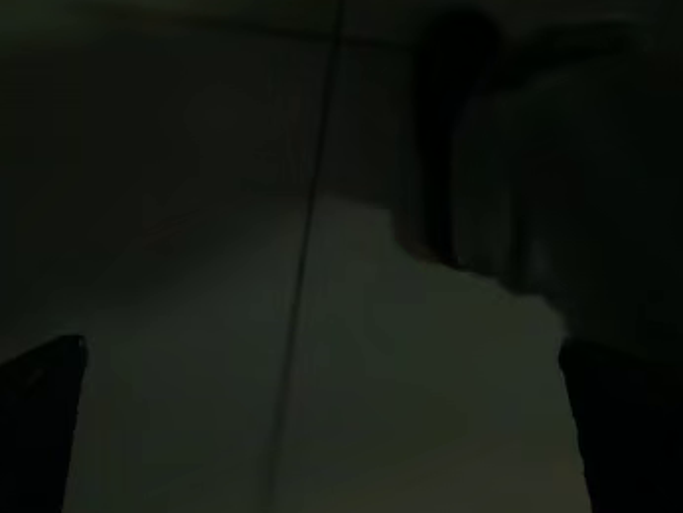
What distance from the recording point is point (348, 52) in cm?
53.1

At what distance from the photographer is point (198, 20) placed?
0.523 meters

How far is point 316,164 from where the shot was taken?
1.825ft

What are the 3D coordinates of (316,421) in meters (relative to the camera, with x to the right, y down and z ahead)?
(-0.019, 0.130, 0.632)

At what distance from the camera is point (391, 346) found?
610mm

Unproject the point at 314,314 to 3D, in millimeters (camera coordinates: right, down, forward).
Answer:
(-20, 43, 599)

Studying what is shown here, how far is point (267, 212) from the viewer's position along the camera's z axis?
1.860 feet

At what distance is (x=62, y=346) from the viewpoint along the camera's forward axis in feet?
0.324

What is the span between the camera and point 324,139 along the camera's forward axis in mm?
551

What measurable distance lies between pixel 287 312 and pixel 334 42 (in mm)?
197

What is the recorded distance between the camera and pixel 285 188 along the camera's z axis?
1.842 ft

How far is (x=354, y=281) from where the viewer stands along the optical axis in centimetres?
58.9

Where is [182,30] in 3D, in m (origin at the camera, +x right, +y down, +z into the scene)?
(-0.104, -0.148, 0.523)
